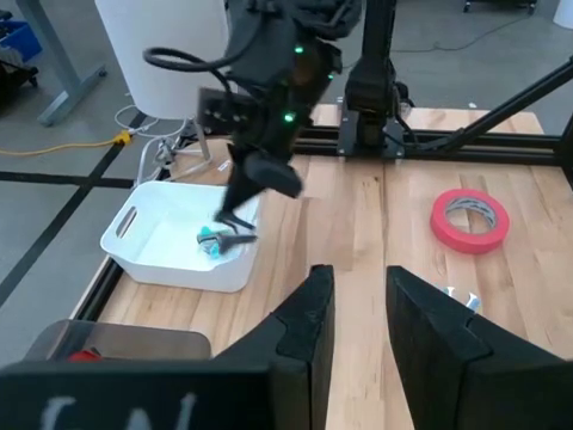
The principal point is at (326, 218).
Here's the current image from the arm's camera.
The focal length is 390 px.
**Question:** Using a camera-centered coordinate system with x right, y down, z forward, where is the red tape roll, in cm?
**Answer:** 21.8, -3.3, 64.1

